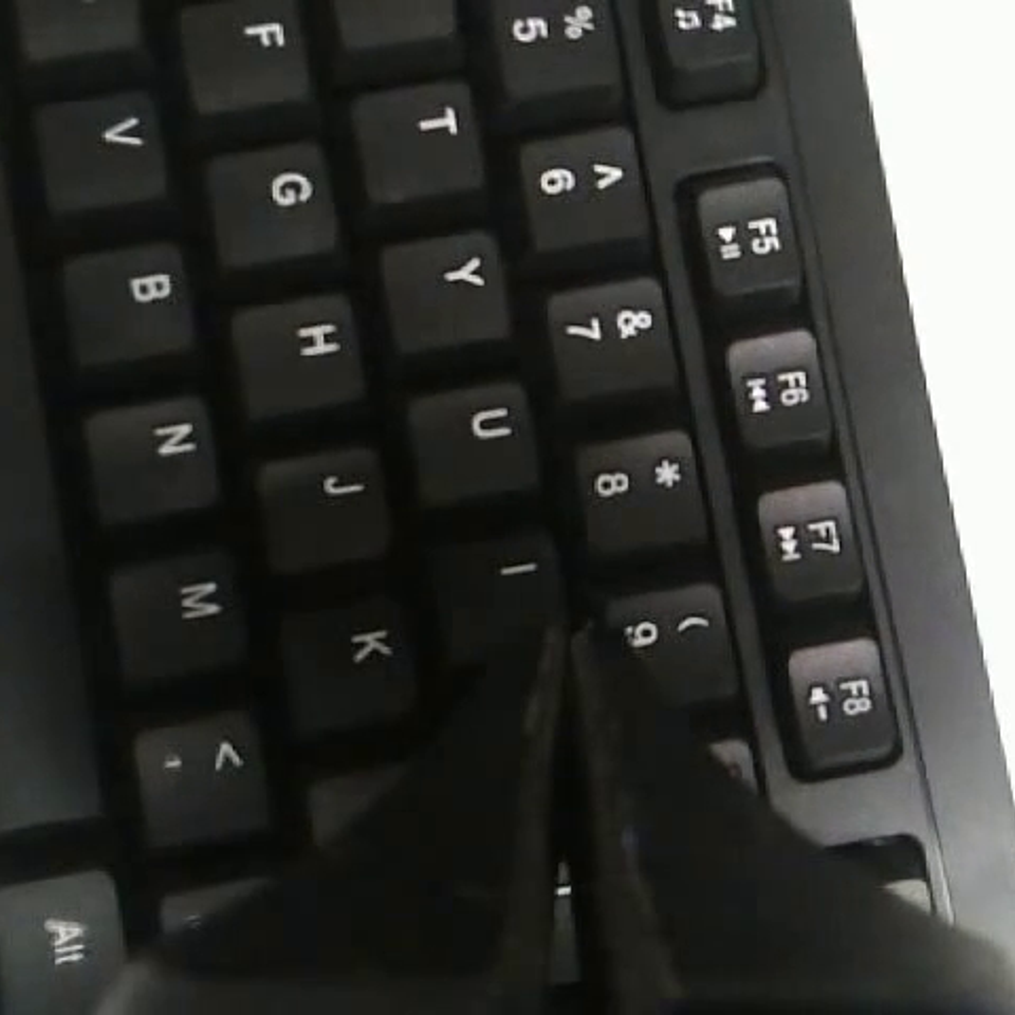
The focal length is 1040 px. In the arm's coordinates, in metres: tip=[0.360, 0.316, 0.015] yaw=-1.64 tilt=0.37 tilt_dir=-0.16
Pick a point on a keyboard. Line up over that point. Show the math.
Keyboard: at (301, 358)
Going straight down, the gripper lands at: (562, 743)
Offset right in the image ≈ -0.033 m
Offset up in the image ≈ 0.046 m
Image right, in the arm's axes = (cos(yaw), sin(yaw)) = (cos(-1.64), sin(-1.64)) = (-0.069, -0.998)
Image up, in the arm's axes = (-sin(yaw), cos(yaw)) = (0.998, -0.069)
Move = offset right × image right + offset up × image up = -0.033 × (-0.069, -0.998) + 0.046 × (0.998, -0.069) = (0.048, 0.030) m
New position = tip + move = (0.360, 0.316) + (0.048, 0.030) = (0.408, 0.346) m
Length of the move = √(0.048² + 0.030²) = 0.057 m
Lined up before moving (within 0.02 m)? 0.057 ≥ 0.02, so no
